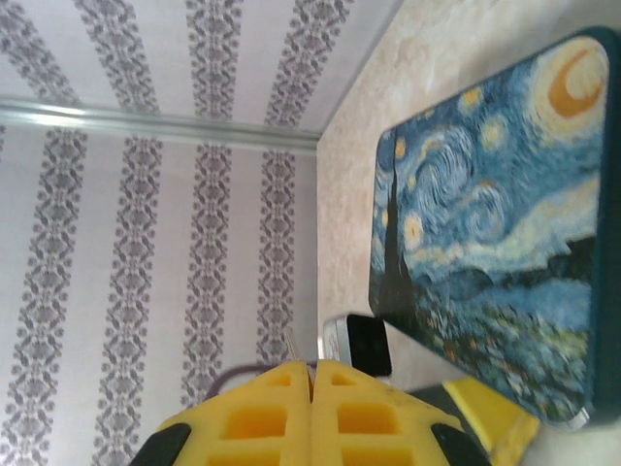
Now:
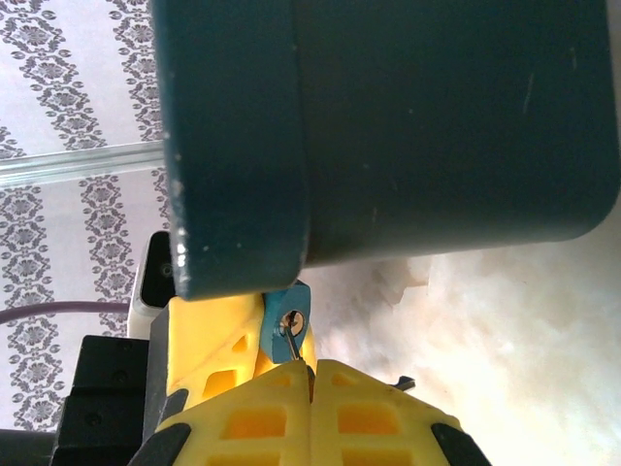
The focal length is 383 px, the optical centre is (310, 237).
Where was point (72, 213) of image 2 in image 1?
[185, 175]
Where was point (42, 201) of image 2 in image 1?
[161, 157]
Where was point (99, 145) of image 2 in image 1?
[225, 118]
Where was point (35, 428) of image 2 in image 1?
[118, 362]
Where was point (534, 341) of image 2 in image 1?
out of view
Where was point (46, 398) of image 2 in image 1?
[131, 340]
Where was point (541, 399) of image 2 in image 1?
out of view
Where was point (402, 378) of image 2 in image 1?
out of view
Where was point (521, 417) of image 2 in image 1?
out of view
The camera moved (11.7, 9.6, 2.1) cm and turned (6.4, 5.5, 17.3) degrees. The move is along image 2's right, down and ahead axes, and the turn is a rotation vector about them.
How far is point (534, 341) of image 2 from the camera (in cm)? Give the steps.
In image 1: out of view, so can't triangulate
Estimated depth ≈ 10.8 cm
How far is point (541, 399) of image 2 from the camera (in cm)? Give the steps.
In image 1: out of view, so can't triangulate
Estimated depth ≈ 11.0 cm
